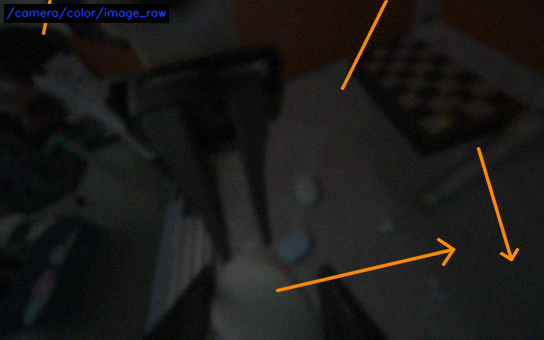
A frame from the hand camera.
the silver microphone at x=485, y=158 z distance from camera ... 30 centimeters
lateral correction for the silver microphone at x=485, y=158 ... 35 centimeters to the right
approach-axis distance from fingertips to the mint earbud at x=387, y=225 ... 17 centimeters
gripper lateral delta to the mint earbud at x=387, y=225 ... 20 centimeters to the right
